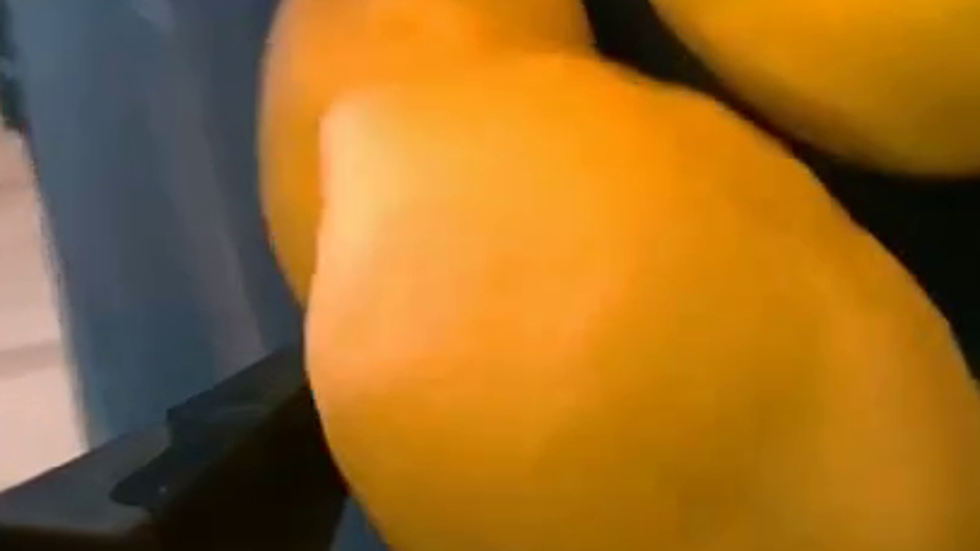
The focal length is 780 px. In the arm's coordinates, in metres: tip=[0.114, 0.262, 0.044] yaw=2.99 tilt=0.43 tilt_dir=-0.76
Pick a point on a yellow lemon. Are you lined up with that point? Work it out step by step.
Yellow lemon: at (668, 374)
Where the gripper would land: (601, 350)
Offset right in the picture ≈ 0.017 m
Offset up in the picture ≈ 0.010 m (as if seen from straight overhead; perspective puts the point's pixel below the landing spot)
Picture right, in the arm's axes = (cos(yaw), sin(yaw)) = (cos(2.99), sin(2.99)) = (-0.989, 0.151)
Picture up, in the arm's axes = (-sin(yaw), cos(yaw)) = (-0.151, -0.989)
Move = offset right · picture right + offset up · picture up = 0.017 · (-0.989, 0.151) + 0.010 · (-0.151, -0.989) = (-0.018, -0.007) m
Target = tip + move = (0.114, 0.262) + (-0.018, -0.007) = (0.096, 0.255) m
Distance to move = √((-0.018)² + (-0.007)²) = 0.019 m
Lined up (within 0.02 m)? 0.019 < 0.02, so yes
